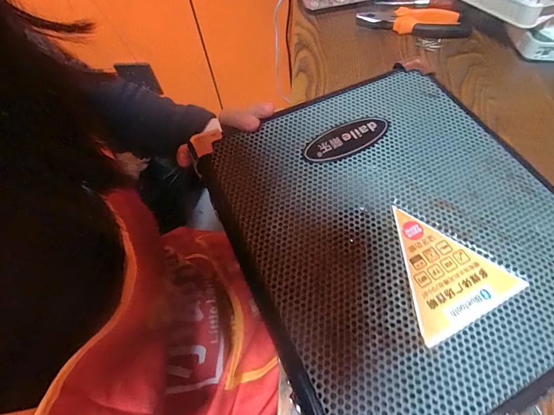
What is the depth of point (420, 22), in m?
0.457
